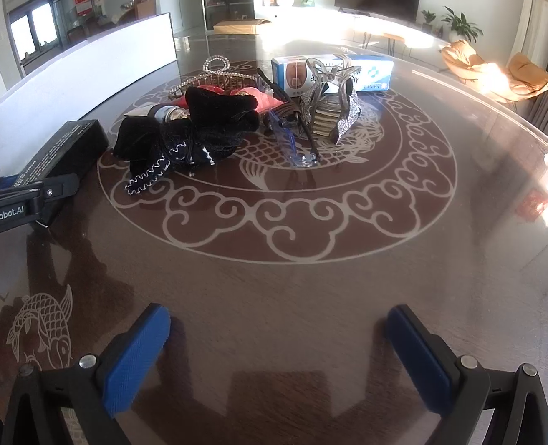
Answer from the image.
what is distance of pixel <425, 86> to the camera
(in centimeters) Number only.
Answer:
29.3
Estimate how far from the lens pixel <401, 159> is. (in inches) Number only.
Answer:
6.9
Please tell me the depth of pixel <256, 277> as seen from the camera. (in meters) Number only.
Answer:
0.119
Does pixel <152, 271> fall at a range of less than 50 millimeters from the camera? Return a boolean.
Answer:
False
